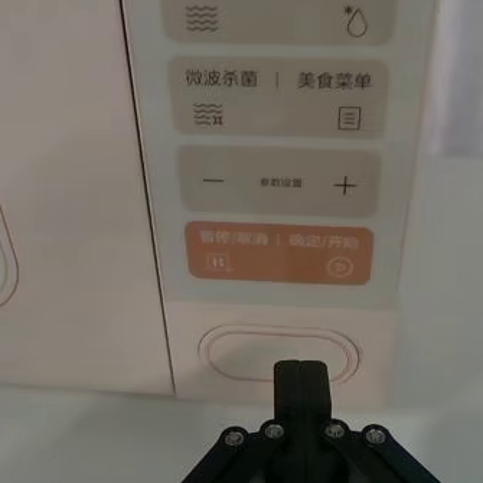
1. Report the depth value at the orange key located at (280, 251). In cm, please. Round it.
roughly 18cm
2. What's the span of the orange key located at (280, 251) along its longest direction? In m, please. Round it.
roughly 0.06m
